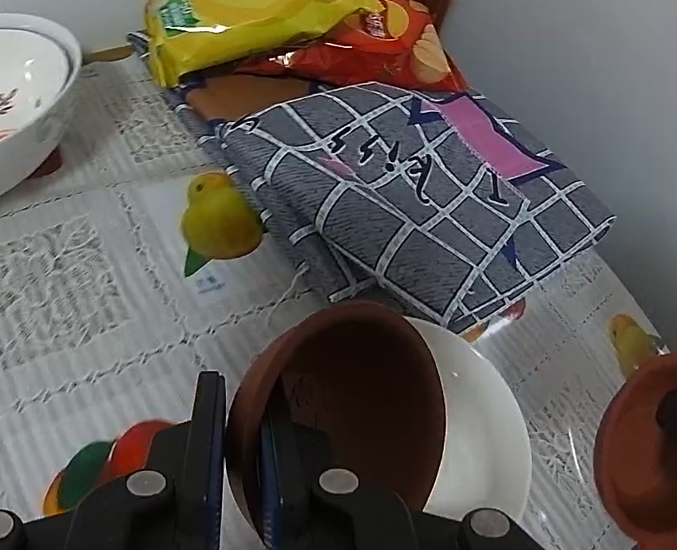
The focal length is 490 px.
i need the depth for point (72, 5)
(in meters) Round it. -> 0.34 m.
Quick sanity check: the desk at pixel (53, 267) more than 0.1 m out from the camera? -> Yep.
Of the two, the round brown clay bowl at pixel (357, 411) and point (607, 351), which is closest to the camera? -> The round brown clay bowl at pixel (357, 411).
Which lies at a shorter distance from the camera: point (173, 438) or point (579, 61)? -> Point (173, 438).
